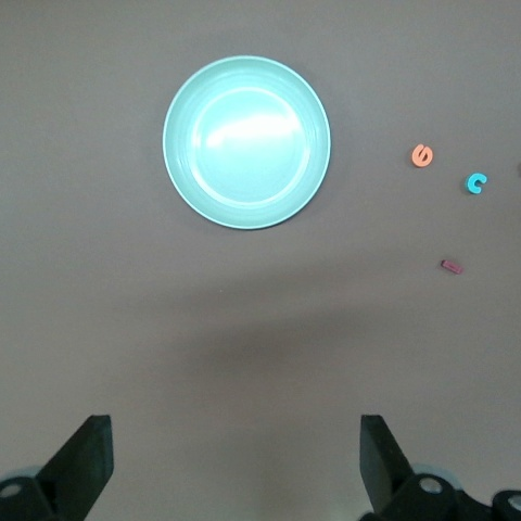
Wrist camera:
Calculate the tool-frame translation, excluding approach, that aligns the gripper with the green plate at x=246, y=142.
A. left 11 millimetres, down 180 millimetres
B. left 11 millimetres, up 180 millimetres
B

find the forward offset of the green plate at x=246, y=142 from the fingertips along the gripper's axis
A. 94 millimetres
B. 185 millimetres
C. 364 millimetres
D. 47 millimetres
C

